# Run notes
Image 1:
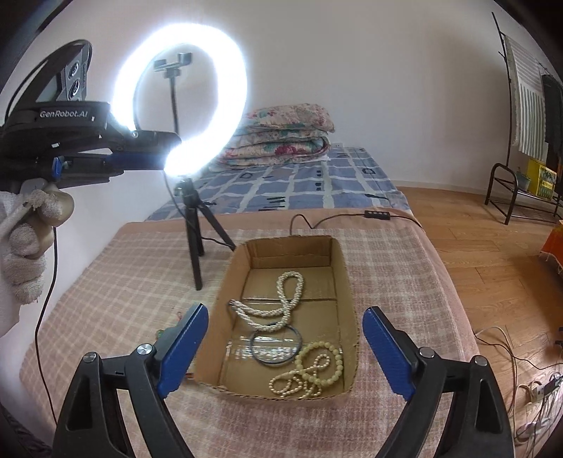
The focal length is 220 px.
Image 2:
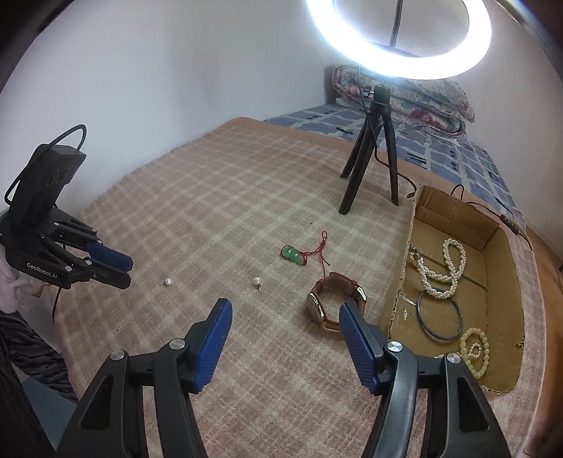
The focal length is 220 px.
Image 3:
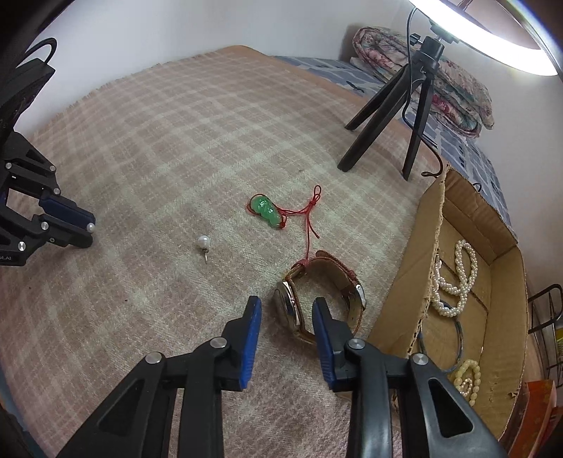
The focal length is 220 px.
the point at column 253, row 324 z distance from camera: 0.094 metres
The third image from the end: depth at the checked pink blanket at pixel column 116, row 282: 0.424 metres
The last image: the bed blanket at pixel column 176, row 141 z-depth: 0.189 metres
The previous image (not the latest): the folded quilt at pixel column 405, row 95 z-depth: 0.730 metres
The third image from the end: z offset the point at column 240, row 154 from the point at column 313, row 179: 0.231 metres
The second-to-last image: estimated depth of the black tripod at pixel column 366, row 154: 0.277 metres
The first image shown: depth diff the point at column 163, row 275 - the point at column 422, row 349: 0.364 metres
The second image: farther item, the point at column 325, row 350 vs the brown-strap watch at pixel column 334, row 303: the brown-strap watch at pixel column 334, row 303
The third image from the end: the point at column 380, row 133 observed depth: 1.311 metres
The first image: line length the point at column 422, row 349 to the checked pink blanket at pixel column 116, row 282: 0.599 metres
